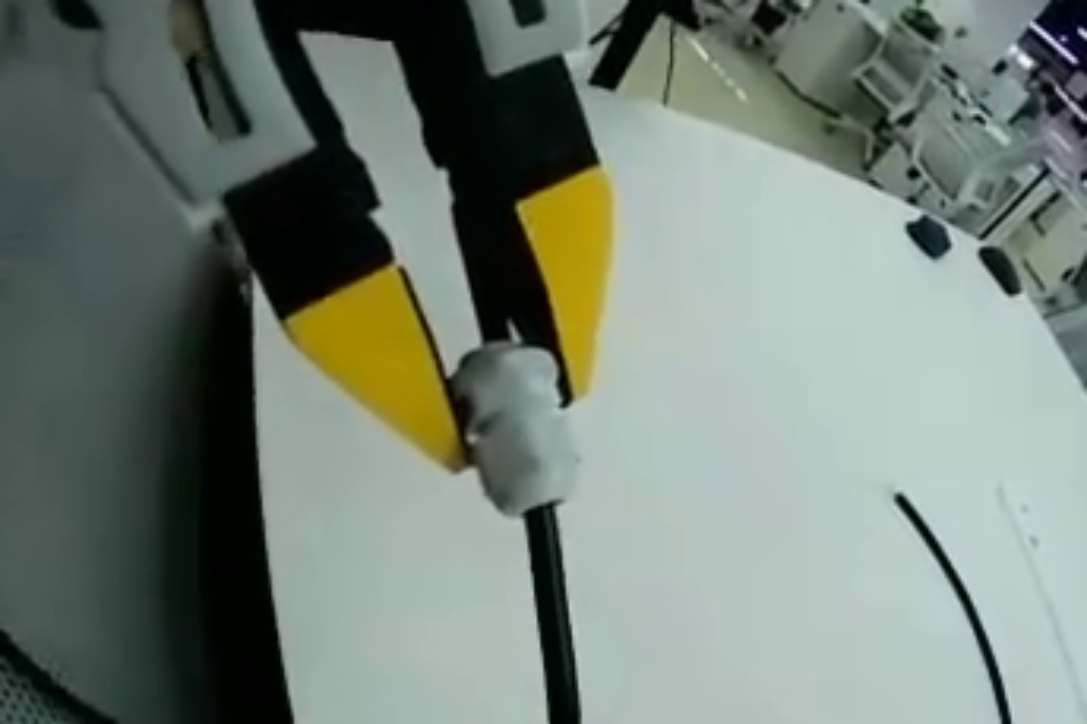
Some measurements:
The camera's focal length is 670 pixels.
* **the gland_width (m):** 0.02
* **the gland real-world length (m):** 0.03
